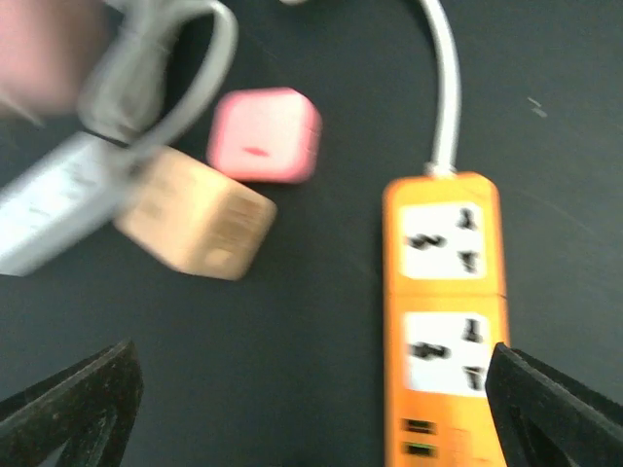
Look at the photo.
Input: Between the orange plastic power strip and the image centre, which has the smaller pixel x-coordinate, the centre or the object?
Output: the centre
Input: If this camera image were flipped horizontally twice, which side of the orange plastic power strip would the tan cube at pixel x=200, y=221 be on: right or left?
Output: left
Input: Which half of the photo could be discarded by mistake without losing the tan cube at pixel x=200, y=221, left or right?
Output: right
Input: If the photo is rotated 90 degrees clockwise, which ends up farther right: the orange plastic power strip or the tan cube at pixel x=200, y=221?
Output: the tan cube
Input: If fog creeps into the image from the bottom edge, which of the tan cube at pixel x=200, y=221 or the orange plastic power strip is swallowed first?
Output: the orange plastic power strip
